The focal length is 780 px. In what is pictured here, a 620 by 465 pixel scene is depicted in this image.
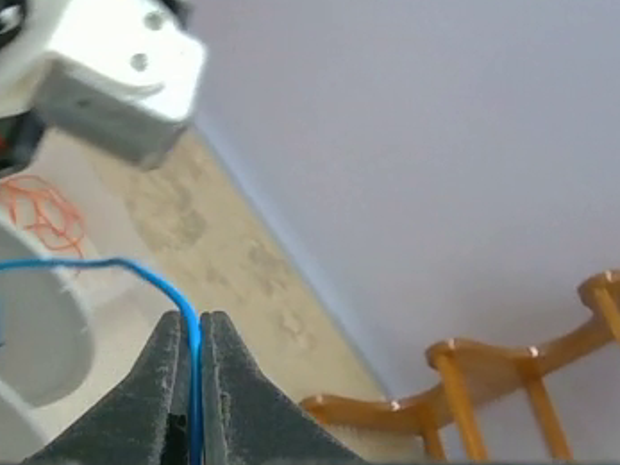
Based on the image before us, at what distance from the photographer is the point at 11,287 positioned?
0.333 m

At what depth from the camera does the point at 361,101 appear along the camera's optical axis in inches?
33.09

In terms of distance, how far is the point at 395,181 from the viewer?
84.3 cm

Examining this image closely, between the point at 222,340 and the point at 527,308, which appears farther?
the point at 527,308

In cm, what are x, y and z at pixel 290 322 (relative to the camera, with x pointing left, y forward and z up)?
(2.4, 84.2, -9.8)

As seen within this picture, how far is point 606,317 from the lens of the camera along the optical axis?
648 millimetres

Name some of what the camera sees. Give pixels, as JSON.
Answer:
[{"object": "blue cable", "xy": [16, 265]}]

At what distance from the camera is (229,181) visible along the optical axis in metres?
0.914

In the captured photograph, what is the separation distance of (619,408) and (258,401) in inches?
29.36

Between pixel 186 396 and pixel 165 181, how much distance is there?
0.758 m

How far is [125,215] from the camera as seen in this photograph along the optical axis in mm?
772

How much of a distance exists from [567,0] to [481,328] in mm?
327

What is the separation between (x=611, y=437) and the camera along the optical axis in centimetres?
77.5

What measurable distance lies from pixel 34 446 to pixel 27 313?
0.070 m

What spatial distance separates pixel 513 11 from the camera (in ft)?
2.430

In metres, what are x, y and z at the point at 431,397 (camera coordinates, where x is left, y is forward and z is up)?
(-0.117, 0.795, -0.165)

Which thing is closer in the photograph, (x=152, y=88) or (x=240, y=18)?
(x=152, y=88)
